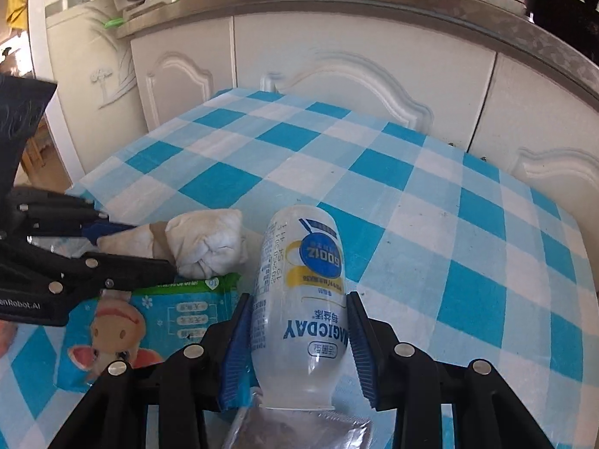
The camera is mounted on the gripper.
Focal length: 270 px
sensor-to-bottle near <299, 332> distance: 8.8 centimetres
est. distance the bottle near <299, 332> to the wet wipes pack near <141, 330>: 9.3 centimetres
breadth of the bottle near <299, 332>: 3.7 centimetres
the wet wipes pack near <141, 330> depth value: 11.8 centimetres
